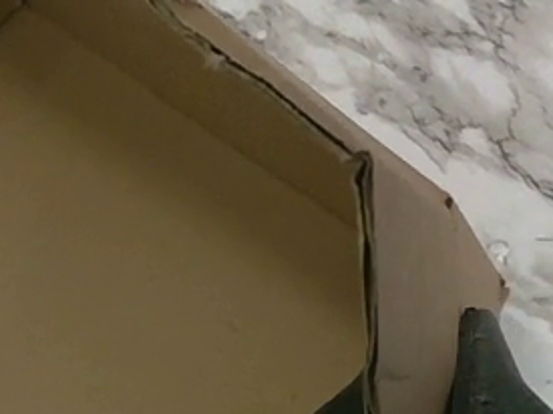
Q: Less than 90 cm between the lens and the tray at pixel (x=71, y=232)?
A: Yes
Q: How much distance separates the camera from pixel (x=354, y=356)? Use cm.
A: 34.2 cm
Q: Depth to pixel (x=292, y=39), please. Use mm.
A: 397 mm
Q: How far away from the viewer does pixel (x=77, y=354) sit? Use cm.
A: 36.6 cm
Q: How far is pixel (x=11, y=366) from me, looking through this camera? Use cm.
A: 37.1 cm
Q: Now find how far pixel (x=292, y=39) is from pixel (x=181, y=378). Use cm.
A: 15.3 cm
